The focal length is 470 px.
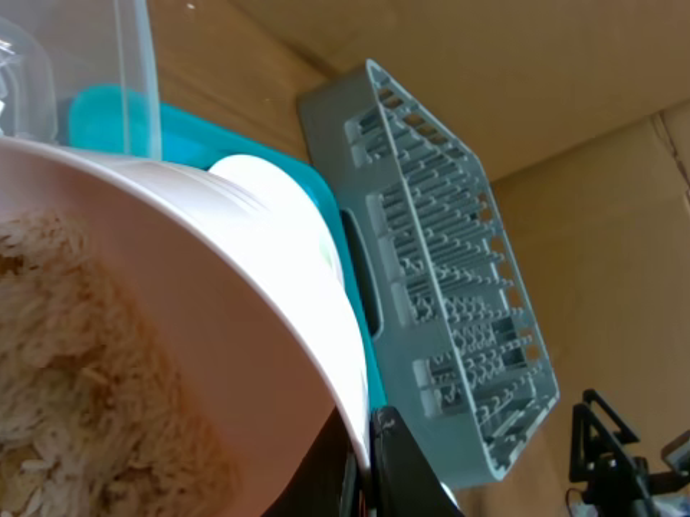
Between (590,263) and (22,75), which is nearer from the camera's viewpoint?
(22,75)

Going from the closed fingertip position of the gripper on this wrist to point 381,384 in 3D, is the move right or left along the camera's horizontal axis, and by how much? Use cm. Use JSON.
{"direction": "right", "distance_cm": 3.6}

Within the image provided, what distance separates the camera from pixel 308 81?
635mm

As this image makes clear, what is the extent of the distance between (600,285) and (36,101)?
107.5cm

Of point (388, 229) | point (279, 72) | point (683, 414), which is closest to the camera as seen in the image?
point (388, 229)

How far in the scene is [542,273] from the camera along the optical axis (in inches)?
42.89

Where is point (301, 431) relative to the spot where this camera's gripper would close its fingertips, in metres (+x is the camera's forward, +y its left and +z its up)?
(0.027, 0.015, -0.011)

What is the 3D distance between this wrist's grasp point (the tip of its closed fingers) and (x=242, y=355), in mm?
41

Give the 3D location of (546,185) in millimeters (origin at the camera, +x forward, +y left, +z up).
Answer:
(1115, -493, 177)

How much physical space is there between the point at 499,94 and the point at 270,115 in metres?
0.486

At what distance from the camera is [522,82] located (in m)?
0.806

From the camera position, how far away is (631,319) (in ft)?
3.254

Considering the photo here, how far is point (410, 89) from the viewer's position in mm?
767

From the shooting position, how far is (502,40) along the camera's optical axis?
0.698 meters

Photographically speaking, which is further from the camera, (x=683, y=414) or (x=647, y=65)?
(x=683, y=414)

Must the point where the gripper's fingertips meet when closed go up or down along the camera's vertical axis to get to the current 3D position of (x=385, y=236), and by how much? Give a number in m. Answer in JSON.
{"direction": "up", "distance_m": 0.059}

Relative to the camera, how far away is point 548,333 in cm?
106.4

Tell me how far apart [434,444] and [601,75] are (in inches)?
29.58

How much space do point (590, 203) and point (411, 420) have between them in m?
0.827

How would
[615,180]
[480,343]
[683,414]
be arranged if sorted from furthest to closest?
1. [615,180]
2. [683,414]
3. [480,343]

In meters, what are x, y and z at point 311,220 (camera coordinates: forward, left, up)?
(0.473, 0.033, 0.038)

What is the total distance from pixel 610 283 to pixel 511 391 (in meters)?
0.389

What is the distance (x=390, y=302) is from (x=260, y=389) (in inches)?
15.28

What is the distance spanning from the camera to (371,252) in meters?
0.521

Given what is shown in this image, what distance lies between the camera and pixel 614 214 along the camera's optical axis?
3.396 feet

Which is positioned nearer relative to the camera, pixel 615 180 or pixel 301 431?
pixel 301 431

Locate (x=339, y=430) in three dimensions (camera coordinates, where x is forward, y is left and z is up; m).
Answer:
(0.078, 0.001, -0.029)
